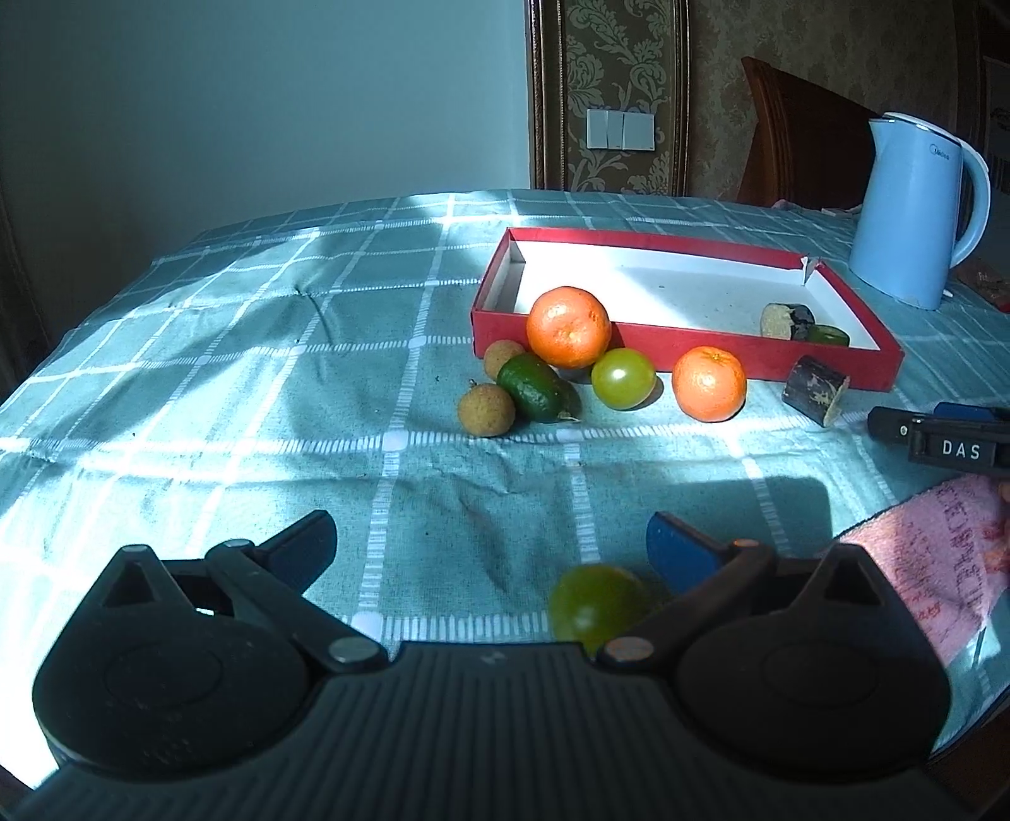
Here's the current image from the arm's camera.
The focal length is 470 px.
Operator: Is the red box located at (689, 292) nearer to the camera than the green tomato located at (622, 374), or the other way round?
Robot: The green tomato is nearer.
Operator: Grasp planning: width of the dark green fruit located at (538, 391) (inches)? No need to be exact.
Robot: About 1in.
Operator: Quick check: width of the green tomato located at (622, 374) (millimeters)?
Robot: Looks like 34mm.
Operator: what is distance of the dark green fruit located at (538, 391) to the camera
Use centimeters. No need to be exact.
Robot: 24cm, roughly.
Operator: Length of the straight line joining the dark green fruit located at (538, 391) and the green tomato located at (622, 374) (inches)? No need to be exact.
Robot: They're about 2in apart.
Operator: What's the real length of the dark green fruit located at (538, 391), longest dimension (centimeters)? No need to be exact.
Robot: Best guess, 4cm.
